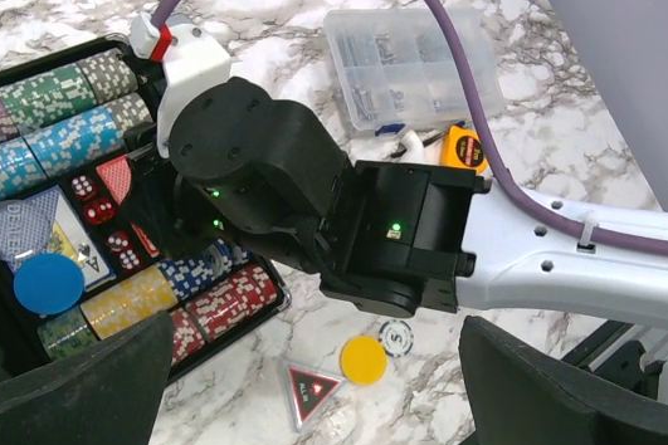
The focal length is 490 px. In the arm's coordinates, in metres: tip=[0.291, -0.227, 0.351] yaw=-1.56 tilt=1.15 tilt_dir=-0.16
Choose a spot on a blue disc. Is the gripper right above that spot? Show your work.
Blue disc: at (49, 282)
Going straight down, the gripper lands at: (201, 370)
Error right in the picture ≈ -0.126 m
Error up in the picture ≈ 0.066 m
Picture right, in the arm's axes = (cos(yaw), sin(yaw)) = (cos(-1.56), sin(-1.56)) = (0.011, -1.000)
Picture up, in the arm's axes = (-sin(yaw), cos(yaw)) = (1.000, 0.011)
Move = error right × picture right + error up × picture up = -0.126 × (0.011, -1.000) + 0.066 × (1.000, 0.011) = (0.065, 0.127) m
Target = tip + move = (0.291, -0.227) + (0.065, 0.127) = (0.356, -0.100) m
Length of the move = √(0.065² + 0.127²) = 0.143 m
Lined up (within 0.02 m)? 0.143 ≥ 0.02, so no
